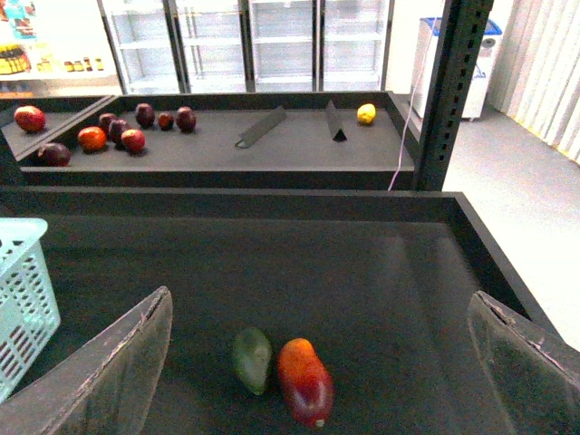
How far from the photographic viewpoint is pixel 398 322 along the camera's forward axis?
1.921ft

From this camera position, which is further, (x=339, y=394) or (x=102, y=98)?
(x=102, y=98)

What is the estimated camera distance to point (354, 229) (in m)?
0.803

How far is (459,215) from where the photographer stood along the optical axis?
763mm

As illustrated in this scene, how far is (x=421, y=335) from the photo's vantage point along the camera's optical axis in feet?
1.846

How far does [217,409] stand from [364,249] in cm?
41.8

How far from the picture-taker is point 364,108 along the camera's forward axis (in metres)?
1.342

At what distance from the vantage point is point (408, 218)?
821mm

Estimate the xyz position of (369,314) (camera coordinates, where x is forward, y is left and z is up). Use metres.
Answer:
(0.601, -0.132, -0.154)

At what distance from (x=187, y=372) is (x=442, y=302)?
431 millimetres

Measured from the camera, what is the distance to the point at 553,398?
72 millimetres

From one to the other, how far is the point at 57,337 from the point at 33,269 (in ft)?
0.413

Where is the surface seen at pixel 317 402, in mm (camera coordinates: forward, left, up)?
(432, -33, -218)

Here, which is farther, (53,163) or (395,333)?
(53,163)

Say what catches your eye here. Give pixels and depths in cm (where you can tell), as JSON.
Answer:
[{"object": "shelf", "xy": [299, 144]}, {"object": "black post", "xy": [448, 91], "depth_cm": 68.9}]

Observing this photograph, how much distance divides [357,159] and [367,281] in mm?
524

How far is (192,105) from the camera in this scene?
1539 millimetres

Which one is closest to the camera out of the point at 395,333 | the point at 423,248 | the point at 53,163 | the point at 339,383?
the point at 339,383
